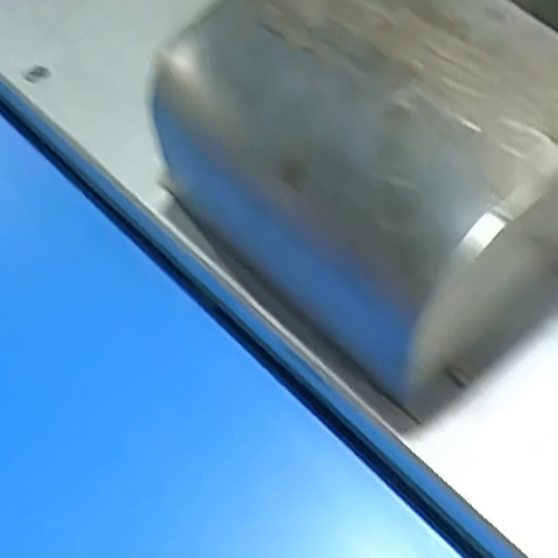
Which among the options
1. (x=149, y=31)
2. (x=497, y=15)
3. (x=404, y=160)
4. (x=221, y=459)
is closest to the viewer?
(x=404, y=160)

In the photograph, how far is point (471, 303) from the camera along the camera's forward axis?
0.385 m

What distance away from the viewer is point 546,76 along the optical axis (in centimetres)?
40.2

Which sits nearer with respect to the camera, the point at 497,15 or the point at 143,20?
the point at 497,15

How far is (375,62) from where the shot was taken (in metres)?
0.409

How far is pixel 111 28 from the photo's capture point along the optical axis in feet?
1.840

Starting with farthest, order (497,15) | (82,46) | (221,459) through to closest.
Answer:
1. (221,459)
2. (82,46)
3. (497,15)

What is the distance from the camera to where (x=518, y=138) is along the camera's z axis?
398 millimetres

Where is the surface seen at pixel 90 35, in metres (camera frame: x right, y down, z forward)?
(-0.118, -0.152, 0.545)

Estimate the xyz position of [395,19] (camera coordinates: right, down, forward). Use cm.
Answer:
(5.7, -12.7, 42.7)

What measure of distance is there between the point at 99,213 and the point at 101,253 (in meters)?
0.058

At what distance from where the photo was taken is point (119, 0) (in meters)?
0.562

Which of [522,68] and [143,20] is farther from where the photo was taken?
[143,20]

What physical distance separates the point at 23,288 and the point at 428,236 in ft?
1.223

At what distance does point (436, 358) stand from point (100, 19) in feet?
1.016

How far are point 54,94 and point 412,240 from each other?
299 mm

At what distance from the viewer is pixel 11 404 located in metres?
0.877

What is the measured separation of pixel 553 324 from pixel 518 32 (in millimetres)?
146

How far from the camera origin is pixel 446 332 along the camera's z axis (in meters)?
0.394

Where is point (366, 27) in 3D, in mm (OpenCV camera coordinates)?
(43, -122, 423)

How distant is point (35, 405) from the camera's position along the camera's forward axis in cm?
86.8

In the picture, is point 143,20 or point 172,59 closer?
point 172,59

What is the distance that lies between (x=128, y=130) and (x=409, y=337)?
1.148ft
